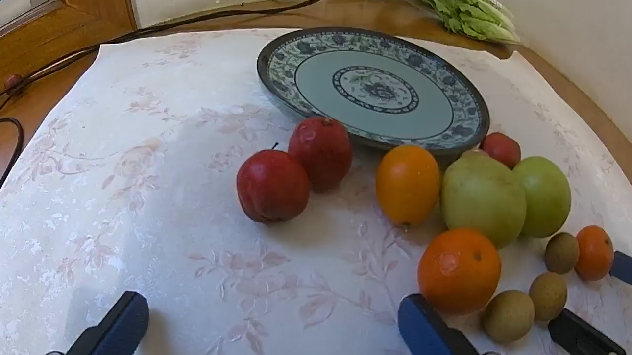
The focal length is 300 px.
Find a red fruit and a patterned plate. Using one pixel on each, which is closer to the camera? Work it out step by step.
Red fruit: pixel (319, 144), depth ≈ 12.8 cm
Patterned plate: pixel (387, 88), depth ≈ 20.4 cm
Depths: 12.8 < 20.4
Closer to the camera: red fruit
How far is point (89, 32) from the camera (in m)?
0.300
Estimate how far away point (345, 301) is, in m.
0.113
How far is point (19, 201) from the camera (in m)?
0.144
